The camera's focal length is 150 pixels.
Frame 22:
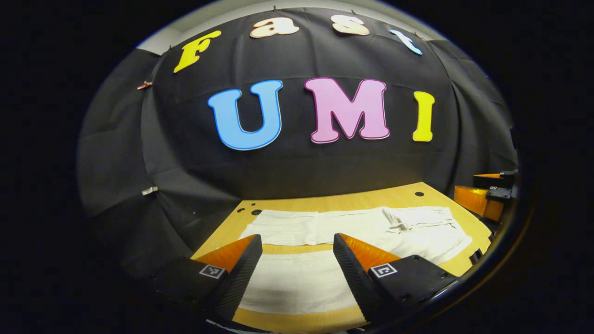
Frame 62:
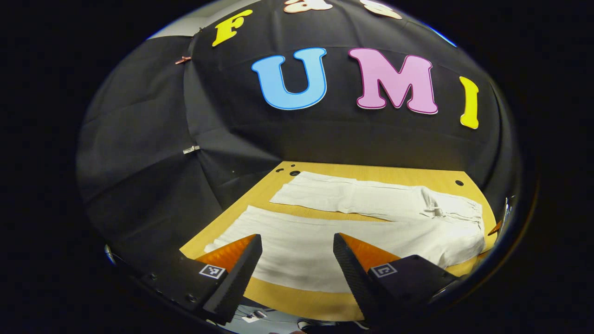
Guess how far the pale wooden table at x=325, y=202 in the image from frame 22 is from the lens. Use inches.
27.8in

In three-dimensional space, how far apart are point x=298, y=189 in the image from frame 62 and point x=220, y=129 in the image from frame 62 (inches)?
24.0in

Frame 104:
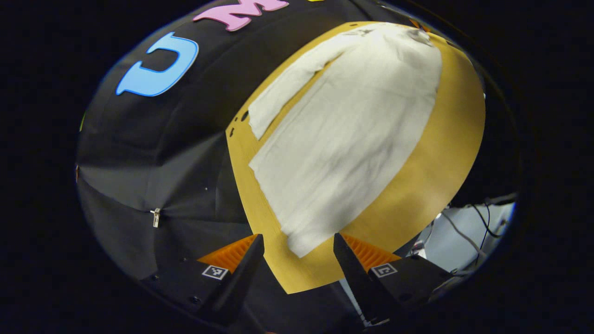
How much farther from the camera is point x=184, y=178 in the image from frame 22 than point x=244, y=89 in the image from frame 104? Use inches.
5.7in

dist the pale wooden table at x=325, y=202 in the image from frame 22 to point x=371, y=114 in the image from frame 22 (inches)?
19.9in

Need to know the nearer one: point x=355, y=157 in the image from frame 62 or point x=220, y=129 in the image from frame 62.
point x=355, y=157 in the image from frame 62

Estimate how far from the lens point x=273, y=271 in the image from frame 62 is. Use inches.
10.9in

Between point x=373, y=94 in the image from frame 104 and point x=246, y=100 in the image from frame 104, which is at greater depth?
point x=246, y=100 in the image from frame 104

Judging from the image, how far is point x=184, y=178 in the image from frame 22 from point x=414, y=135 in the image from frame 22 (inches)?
49.4in

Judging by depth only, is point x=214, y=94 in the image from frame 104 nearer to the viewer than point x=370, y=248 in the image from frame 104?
no

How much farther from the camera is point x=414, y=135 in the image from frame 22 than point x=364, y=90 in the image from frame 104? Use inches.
11.9in

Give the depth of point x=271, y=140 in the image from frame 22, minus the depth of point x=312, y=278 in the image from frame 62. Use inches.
13.6in

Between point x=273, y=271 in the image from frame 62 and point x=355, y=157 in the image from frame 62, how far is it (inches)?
24.2in

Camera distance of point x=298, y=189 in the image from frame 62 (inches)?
24.1in

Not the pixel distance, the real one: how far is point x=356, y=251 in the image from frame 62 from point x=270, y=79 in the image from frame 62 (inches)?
27.1in

